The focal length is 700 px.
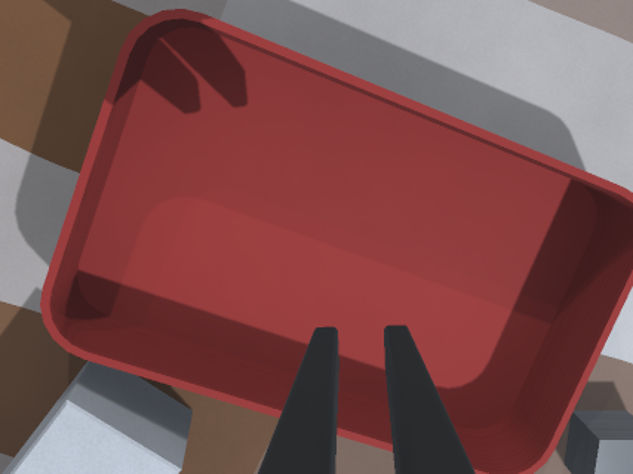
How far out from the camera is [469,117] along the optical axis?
22.4 centimetres

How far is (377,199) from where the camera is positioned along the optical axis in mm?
224

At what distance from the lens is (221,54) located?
211mm

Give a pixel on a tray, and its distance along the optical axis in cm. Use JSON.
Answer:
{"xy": [340, 231], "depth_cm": 22.6}

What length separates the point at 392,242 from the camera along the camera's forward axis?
0.228 m

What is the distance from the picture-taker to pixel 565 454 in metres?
0.254

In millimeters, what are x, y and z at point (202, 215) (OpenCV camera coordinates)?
(-36, -7, 221)

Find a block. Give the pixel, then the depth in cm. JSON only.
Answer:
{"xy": [611, 454], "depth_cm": 23.1}

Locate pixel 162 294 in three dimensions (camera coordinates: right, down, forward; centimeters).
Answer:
(-4.9, 1.8, 22.5)

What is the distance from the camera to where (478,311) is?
23.6 cm

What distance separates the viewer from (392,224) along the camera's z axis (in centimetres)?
22.7

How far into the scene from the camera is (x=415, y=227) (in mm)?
228
